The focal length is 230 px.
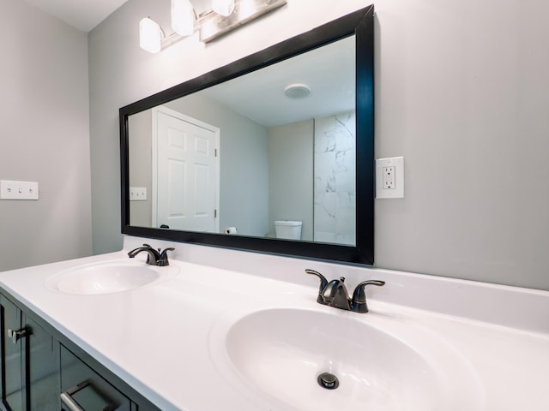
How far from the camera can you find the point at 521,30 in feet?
1.77

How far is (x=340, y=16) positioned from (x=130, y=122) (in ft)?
4.21

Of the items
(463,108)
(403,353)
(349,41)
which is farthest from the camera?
(349,41)

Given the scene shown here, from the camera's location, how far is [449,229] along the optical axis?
2.01 ft

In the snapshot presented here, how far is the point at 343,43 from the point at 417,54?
0.74 ft

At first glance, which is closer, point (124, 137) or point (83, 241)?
point (124, 137)

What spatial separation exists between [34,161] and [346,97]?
6.08 feet

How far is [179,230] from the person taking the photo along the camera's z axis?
1.17m

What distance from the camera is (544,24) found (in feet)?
1.72

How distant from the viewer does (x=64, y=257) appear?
1.58 metres

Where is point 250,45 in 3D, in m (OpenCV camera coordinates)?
(-0.10, -0.65, 0.94)

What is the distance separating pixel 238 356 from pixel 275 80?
93cm

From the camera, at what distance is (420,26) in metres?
0.64

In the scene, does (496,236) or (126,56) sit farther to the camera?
(126,56)

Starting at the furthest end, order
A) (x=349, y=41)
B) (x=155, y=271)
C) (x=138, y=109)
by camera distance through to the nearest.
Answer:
(x=138, y=109), (x=155, y=271), (x=349, y=41)

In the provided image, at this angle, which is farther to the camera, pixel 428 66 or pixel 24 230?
pixel 24 230

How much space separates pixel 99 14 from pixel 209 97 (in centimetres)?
116

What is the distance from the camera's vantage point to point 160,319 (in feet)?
1.90

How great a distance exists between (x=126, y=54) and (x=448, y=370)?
2.00 metres

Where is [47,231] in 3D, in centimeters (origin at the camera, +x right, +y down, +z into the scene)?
(-147, 17, 150)

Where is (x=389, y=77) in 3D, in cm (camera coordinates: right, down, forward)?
(33, -37, 68)

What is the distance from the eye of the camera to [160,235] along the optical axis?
1.24 metres

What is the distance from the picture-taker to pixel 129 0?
1382 mm
